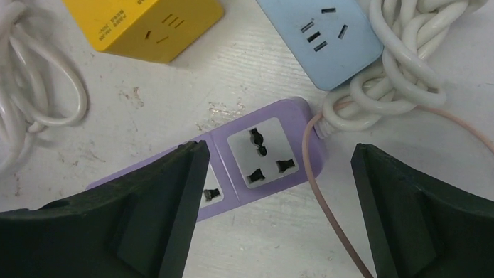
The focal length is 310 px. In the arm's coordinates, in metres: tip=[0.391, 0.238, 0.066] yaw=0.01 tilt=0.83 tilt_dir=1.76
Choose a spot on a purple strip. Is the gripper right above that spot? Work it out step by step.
Purple strip: at (293, 116)
Going straight down, the gripper lands at: (288, 141)
Offset right in the image: about 0.002 m
Offset up in the image: about 0.014 m
Image right, in the arm's axes = (cos(yaw), sin(yaw)) = (cos(0.01), sin(0.01)) = (1.000, 0.010)
Image up, in the arm's axes = (-sin(yaw), cos(yaw)) = (-0.010, 1.000)
Move = offset right * image right + offset up * image up = 0.002 * (1.000, 0.010) + 0.014 * (-0.010, 1.000) = (0.002, 0.014) m
Target = tip + move = (0.391, 0.238) + (0.002, 0.014) = (0.393, 0.252) m
Length of the move = sqrt(0.002^2 + 0.014^2) = 0.014 m
Lined up (within 0.02 m)? 0.014 < 0.02, so yes
